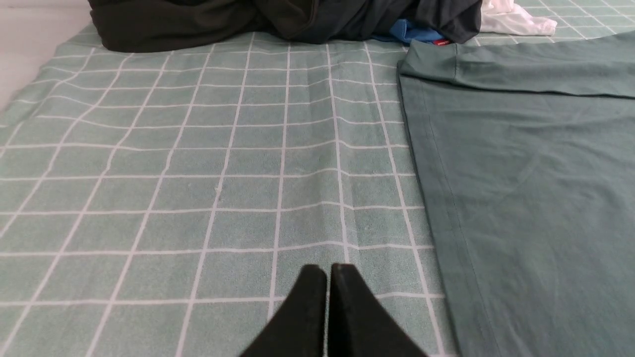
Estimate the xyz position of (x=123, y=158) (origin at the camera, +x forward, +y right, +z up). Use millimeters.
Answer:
(377, -164, 22)

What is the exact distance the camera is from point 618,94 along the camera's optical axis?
1.490ft

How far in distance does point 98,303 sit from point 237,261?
84 mm

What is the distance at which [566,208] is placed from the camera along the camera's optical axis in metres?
0.33

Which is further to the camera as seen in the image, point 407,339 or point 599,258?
point 599,258

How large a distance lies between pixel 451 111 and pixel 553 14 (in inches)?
13.64

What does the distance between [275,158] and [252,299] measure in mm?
143

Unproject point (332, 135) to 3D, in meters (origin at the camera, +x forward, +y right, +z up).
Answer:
(0.400, 0.011, 0.044)

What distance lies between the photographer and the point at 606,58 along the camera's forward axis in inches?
20.57

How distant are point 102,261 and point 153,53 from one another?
0.33 meters

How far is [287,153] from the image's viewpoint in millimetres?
383

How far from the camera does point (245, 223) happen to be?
1.038ft

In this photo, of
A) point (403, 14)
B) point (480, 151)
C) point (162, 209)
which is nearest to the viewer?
point (162, 209)

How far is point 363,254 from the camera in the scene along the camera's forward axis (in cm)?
29.3

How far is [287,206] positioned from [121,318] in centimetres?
13.0

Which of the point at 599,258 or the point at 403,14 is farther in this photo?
the point at 403,14

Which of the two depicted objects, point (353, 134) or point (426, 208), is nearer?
point (426, 208)

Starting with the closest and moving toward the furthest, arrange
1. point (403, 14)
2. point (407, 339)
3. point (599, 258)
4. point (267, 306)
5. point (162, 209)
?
point (407, 339) < point (267, 306) < point (599, 258) < point (162, 209) < point (403, 14)

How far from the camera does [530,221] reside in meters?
0.32

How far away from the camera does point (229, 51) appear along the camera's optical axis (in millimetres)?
548

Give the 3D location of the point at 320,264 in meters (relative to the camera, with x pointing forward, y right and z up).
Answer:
(0.284, 0.001, -0.051)

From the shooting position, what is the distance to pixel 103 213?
1.067 ft

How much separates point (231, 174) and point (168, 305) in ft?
0.41
